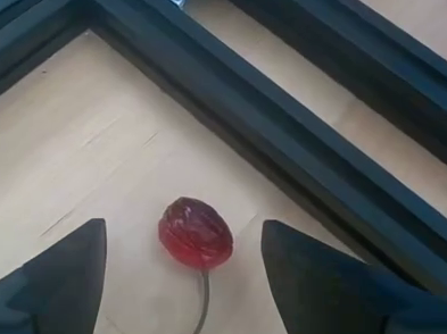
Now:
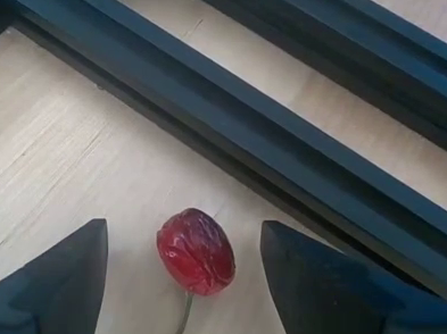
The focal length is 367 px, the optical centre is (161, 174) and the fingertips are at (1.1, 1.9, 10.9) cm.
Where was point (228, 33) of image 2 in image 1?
[283, 57]
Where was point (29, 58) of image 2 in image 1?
[103, 57]
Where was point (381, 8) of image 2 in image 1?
[411, 38]
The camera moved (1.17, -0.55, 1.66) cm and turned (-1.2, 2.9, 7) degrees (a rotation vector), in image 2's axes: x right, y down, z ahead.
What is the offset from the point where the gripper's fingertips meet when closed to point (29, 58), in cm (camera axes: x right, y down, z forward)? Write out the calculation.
Match in image 1: (103, 57)
Lens distortion: small
Without the rotation = (103, 57) rotated by (1.2, -2.9, -7) degrees = (69, 56)
Disparity in x = 69 - 29 = 40 px
Pixels from centre = 69 - 161 = -92 px
Depth = (focal length × move right - pixels from centre × move ahead) / disparity = (367 × 1.17 - (-92) × 1.66) / 40 = (429.39 - (-152.72)) / 40 = 582.11 / 40 = 14.6 cm
Right of the camera = (x - centre x) × depth / focal length = (29 - 161) × 14.6 / 367 = -5.3 cm
Down from the camera = (y - centre y) × depth / focal length = (58 - 174) × 14.6 / 367 = -4.6 cm
Offset = (right, down, depth) - fingertips = (-5.3, -4.6, 14.6) - (1.1, 1.9, 10.9) = (-6.4, -6.5, 3.7) cm
Between the fingers? no
